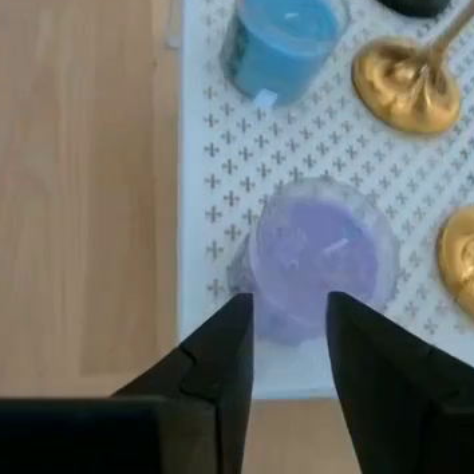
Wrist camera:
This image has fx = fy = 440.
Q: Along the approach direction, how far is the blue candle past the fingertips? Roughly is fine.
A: About 0.11 metres, forward only.
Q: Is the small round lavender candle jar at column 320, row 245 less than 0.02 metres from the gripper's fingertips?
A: No.
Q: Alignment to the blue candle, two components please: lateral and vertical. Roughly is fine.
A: Roughly 0.01 metres to the right and 0.08 metres up.
